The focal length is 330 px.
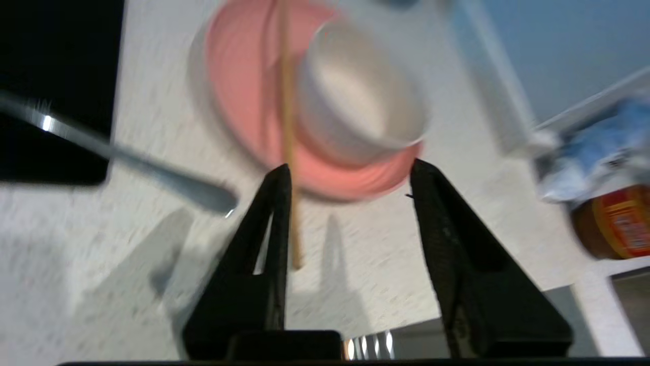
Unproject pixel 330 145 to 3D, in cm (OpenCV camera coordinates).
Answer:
(0.4, -3.2, 24.1)

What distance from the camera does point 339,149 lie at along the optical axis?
24.1cm

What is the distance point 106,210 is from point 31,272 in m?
0.041

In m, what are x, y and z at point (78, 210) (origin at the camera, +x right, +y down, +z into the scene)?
(-0.127, 0.011, 0.169)

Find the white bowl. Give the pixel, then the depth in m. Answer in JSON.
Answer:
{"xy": [355, 96], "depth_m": 0.288}

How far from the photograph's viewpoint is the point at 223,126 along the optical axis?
22.8cm

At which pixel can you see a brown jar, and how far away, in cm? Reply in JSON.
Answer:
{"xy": [614, 223], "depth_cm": 37.0}

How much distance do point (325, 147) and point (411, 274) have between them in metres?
0.121

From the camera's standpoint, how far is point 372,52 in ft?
0.914

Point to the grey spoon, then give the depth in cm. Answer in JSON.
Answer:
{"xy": [152, 170], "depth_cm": 19.5}

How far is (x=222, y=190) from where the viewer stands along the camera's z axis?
211 mm

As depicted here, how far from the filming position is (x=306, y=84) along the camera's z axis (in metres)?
0.230

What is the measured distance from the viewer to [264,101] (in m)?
0.246

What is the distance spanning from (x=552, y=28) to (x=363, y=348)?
1.293ft

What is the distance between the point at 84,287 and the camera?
159mm

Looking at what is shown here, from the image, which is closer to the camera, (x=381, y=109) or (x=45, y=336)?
(x=45, y=336)

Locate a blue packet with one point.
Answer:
[609, 137]

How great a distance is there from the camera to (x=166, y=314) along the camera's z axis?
0.172 meters

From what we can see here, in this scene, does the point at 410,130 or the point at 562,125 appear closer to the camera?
the point at 410,130

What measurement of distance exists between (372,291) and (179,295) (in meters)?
0.130

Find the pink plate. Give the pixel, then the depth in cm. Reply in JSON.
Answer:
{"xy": [238, 96], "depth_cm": 23.2}

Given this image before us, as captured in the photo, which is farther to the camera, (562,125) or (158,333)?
(562,125)

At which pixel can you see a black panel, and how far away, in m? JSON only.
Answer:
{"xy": [56, 86], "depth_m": 0.180}
